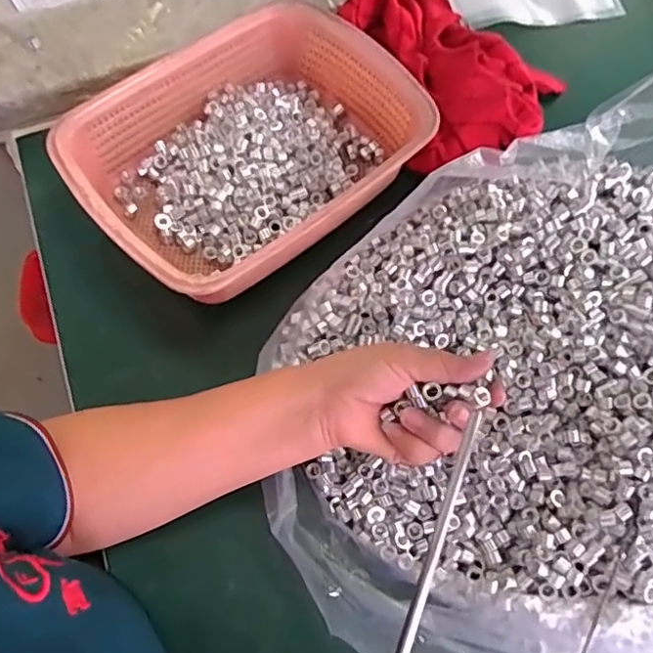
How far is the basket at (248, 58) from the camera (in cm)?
53.0
